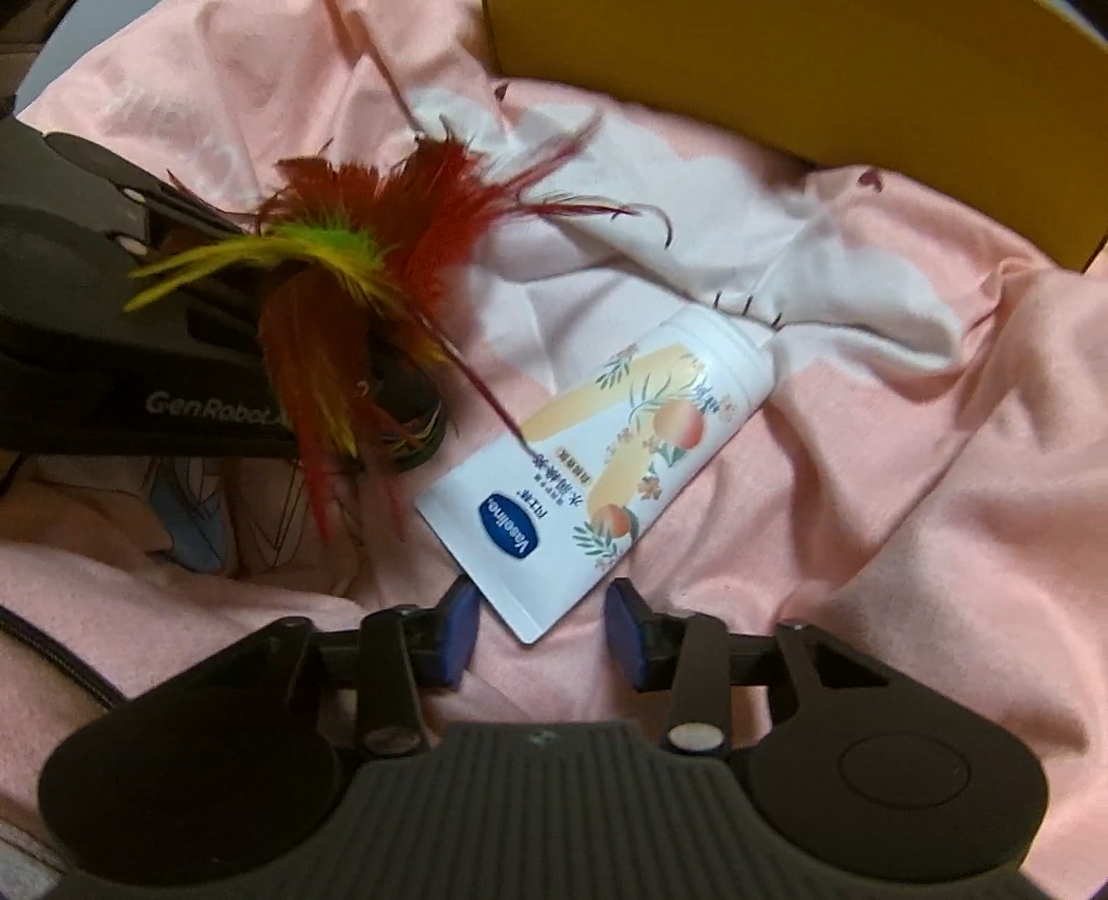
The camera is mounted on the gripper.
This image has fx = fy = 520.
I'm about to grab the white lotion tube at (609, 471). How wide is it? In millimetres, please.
About 44 millimetres
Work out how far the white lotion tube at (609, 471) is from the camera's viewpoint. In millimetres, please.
About 137 millimetres
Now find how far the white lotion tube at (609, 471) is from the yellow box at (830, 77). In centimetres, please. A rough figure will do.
About 17 centimetres
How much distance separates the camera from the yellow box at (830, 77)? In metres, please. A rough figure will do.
About 0.13 metres
